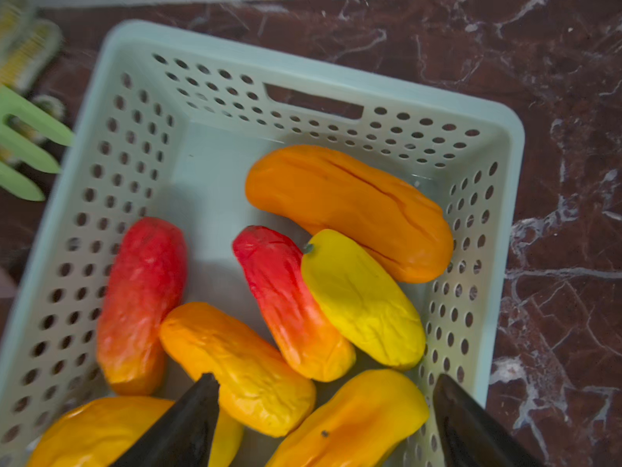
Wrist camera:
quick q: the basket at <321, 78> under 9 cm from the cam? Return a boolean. false
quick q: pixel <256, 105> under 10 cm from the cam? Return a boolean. false
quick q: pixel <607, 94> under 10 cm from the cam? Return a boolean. false
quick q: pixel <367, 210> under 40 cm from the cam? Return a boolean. true
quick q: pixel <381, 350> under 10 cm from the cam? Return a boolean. false
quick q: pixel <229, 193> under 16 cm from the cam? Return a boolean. false
